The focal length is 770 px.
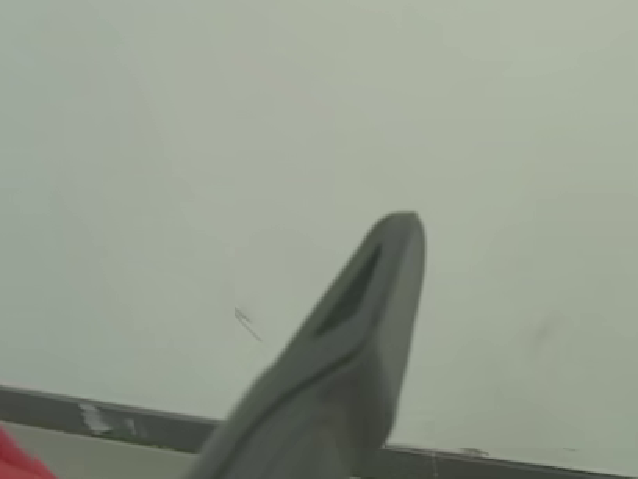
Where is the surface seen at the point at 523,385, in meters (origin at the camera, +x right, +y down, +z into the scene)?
(0.155, 0.114, 0.587)

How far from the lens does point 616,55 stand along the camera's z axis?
41.3 centimetres

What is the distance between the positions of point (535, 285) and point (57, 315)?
45.3 centimetres

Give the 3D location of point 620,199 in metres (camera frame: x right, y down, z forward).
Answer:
(0.187, -0.024, 0.463)

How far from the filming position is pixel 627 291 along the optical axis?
0.50 meters

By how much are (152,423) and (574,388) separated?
42.4 cm

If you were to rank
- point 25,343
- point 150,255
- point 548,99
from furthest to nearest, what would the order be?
1. point 25,343
2. point 150,255
3. point 548,99

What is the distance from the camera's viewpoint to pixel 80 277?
0.74 meters

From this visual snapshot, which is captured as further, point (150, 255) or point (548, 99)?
point (150, 255)

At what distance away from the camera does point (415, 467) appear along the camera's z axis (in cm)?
68.8

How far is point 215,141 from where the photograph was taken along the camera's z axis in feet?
1.92

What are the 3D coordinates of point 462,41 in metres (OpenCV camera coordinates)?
(0.084, -0.118, 0.455)

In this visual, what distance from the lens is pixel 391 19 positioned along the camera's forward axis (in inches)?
18.46

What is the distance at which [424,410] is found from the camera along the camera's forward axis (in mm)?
647

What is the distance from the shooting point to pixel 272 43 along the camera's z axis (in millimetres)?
518

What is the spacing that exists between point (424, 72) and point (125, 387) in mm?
469

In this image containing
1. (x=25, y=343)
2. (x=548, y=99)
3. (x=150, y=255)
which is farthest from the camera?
(x=25, y=343)

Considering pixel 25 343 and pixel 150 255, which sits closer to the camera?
pixel 150 255

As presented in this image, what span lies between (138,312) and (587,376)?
389mm

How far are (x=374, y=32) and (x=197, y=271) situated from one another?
27.6 cm

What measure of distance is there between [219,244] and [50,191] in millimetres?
147

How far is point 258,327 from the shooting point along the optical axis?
2.229ft
